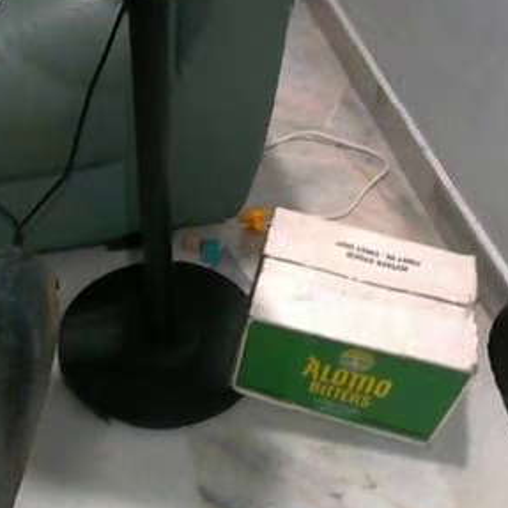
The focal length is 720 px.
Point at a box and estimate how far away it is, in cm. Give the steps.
Location: (360, 335)
Edges: (253, 300), (477, 357)
Size in the image = sqrt((477 - 253)^2 + (357 - 300)^2) = 231 px
Physical size ≈ 26.9 cm
Depth = focal length * physical size / size in the image = 720 * 26.9 / 231 = 83.8 cm
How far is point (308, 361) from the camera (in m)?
0.87
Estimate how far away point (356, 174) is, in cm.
126.7
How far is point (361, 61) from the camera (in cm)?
138.4
